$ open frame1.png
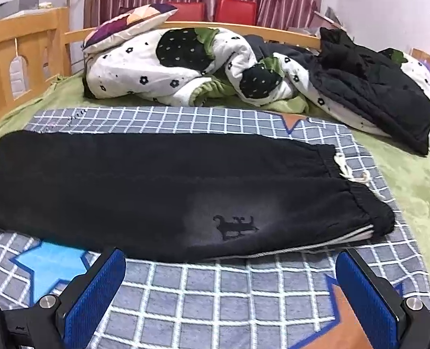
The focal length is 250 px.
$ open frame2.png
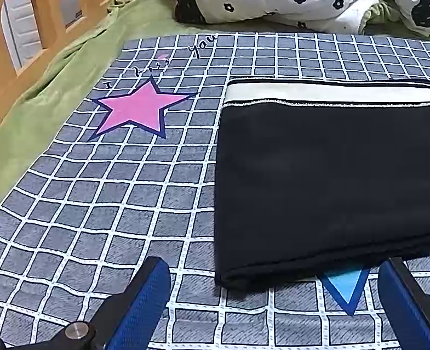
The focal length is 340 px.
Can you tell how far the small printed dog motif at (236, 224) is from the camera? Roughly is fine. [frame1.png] That's 351 mm.
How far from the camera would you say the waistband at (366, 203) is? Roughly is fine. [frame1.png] The waistband at (366, 203) sits about 365 mm away.
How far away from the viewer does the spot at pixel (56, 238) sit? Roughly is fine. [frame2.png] Depth: 344 mm.
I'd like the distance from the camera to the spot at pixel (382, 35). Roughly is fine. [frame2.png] Maybe 707 mm.
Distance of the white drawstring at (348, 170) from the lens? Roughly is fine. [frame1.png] Roughly 461 mm from the viewpoint.
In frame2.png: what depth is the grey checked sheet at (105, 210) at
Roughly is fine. I'd say 374 mm.
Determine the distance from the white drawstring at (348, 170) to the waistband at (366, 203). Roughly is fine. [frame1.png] It's about 113 mm.
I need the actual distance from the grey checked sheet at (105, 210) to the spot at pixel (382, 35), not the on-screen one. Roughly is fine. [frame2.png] Roughly 737 mm.
